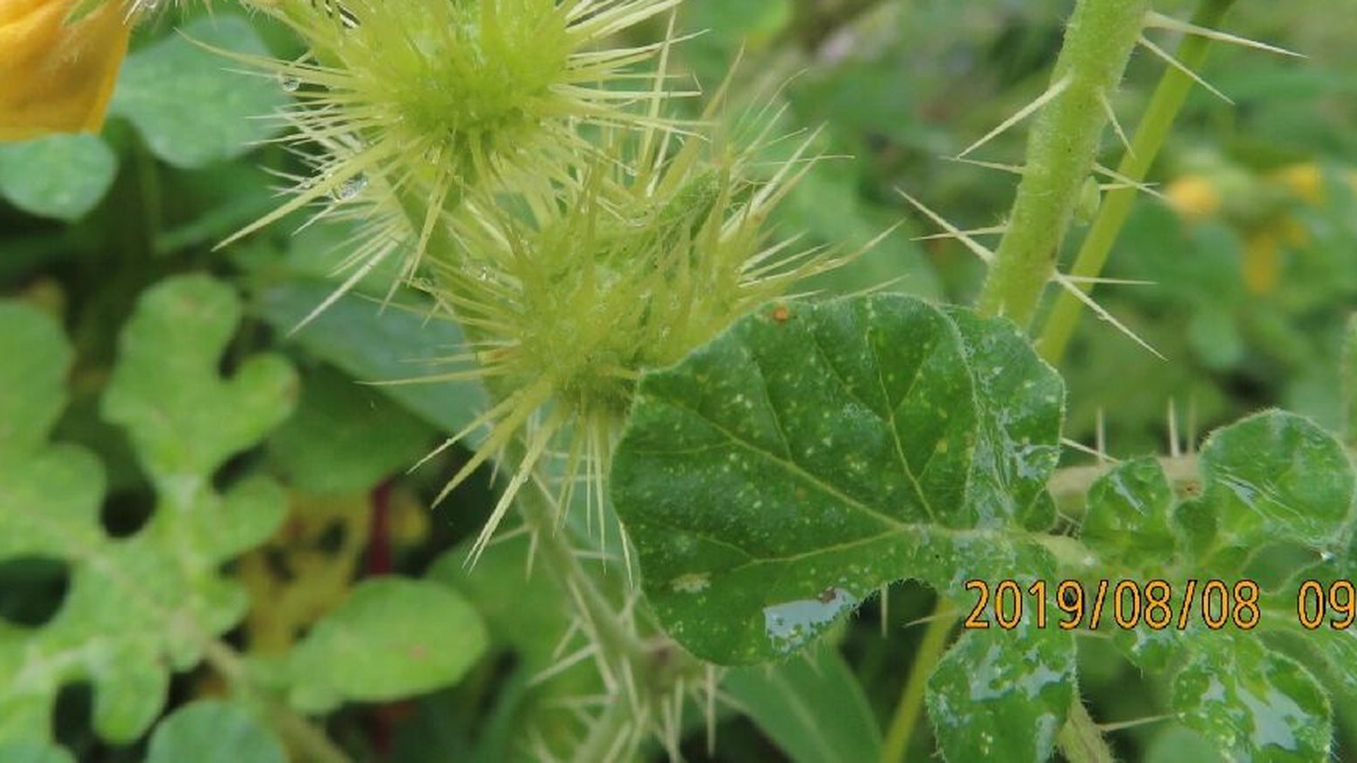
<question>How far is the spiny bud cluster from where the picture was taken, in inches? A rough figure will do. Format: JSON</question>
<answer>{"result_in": 4}</answer>
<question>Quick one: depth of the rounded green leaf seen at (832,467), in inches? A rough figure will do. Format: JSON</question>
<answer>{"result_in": 4}</answer>
